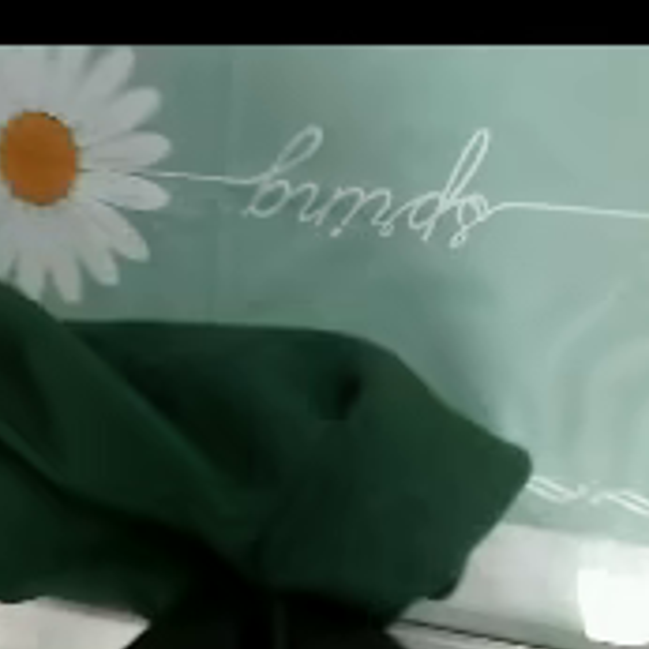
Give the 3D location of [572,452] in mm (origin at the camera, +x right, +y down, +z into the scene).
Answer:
(107, 55, 378)

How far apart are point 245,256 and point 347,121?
7.0 centimetres

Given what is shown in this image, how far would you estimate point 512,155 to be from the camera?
35.5 centimetres

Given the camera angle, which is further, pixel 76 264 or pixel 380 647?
pixel 76 264

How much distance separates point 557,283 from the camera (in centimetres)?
36.3

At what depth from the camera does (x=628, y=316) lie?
36.2cm

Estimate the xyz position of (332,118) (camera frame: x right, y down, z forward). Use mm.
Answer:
(3, -84, 361)

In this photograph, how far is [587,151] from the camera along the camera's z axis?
13.88 inches

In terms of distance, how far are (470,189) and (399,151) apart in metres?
0.032

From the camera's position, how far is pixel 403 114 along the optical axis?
0.358m

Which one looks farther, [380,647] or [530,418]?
[530,418]

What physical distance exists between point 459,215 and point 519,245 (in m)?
0.027

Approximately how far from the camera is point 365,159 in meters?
0.362

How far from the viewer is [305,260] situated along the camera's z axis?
1.227ft

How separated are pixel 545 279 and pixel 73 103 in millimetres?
212

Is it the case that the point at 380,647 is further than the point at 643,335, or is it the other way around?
the point at 643,335

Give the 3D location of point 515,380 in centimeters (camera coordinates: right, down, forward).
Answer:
(8.1, 2.4, 37.3)

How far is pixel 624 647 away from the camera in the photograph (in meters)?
0.398

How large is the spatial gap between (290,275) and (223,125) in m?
0.069

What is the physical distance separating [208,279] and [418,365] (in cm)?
10.0

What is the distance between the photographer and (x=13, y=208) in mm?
387
